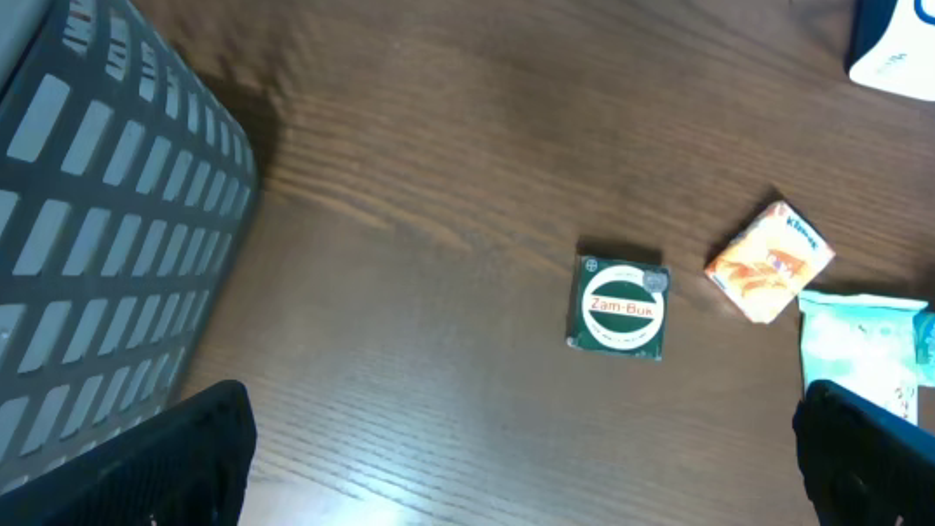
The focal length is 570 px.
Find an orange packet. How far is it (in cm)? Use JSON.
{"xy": [777, 256], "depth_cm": 38.9}
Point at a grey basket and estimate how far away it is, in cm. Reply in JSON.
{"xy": [107, 169], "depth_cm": 21.1}
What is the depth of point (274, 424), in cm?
38.3
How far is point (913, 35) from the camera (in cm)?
38.8
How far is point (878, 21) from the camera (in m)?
0.410
